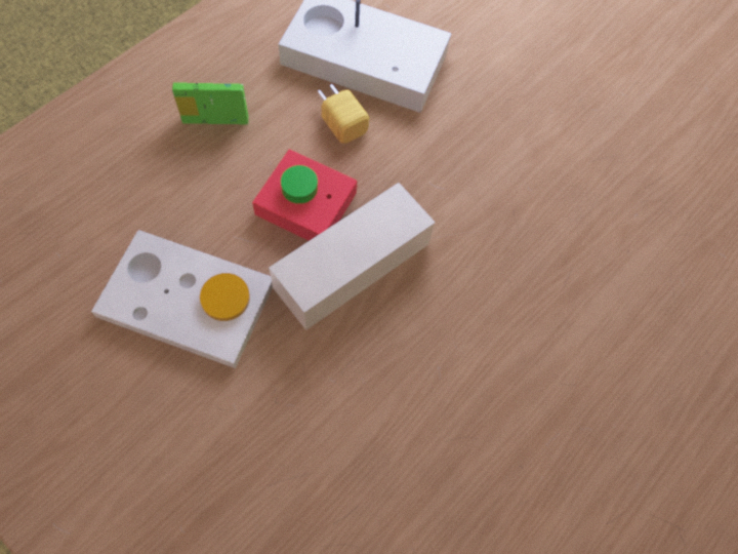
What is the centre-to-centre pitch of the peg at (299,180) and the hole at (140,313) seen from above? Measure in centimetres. 16.1
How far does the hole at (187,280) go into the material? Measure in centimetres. 0.5
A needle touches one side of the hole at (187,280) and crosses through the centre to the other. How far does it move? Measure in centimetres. 1.3
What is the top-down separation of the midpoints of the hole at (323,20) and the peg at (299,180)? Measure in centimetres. 18.0
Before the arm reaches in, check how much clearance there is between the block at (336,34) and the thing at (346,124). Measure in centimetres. 1.6
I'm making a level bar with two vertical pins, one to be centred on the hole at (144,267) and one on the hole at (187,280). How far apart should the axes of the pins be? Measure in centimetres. 3.7
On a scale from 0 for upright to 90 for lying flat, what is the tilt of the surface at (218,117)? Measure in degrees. 0
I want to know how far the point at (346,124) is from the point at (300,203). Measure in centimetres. 8.5
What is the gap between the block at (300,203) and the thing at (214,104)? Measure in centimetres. 5.5
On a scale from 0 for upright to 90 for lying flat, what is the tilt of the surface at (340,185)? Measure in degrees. 90
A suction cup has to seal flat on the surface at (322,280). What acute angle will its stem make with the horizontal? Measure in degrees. 90
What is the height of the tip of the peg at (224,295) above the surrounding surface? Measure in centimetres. 0.7
